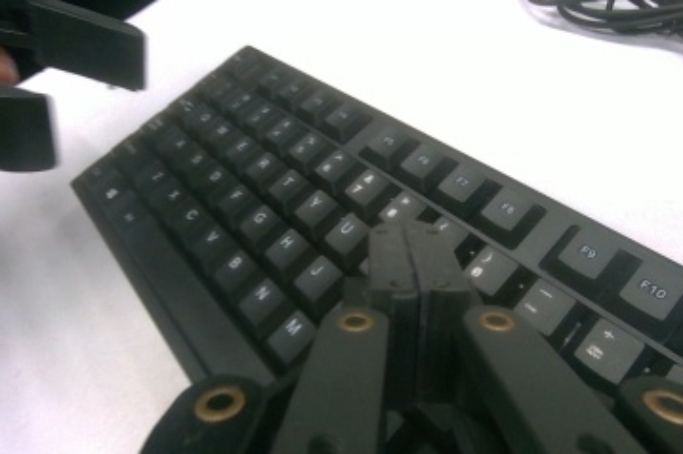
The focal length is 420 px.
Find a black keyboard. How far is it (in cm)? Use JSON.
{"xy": [239, 197], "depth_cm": 17.7}
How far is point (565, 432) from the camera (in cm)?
4.7
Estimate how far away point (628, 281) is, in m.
0.12
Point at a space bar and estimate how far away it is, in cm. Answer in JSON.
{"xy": [224, 351], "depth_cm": 13.9}
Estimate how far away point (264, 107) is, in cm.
20.6
